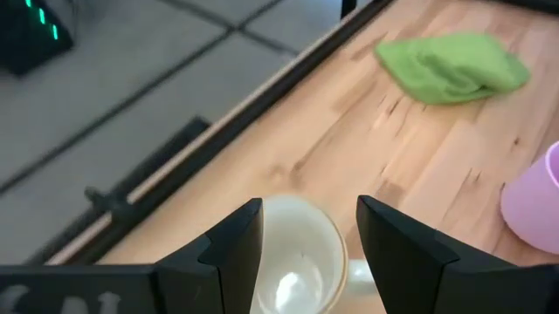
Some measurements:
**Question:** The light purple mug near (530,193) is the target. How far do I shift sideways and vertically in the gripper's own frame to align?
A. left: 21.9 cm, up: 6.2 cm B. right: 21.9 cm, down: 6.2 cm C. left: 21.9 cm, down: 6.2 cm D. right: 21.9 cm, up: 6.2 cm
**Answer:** B

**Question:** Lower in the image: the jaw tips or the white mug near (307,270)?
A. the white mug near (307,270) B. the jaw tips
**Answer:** A

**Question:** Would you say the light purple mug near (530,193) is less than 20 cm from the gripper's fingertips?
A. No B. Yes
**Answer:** A

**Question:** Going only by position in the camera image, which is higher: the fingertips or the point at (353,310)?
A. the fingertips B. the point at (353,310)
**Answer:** A

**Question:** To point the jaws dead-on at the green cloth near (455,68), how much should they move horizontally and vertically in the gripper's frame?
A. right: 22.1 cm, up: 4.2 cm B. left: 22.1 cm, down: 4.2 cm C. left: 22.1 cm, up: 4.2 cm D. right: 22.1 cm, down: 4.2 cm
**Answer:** A

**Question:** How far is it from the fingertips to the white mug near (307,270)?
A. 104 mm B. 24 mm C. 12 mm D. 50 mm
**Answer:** A

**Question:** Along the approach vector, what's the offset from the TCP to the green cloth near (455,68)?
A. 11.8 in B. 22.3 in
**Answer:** A

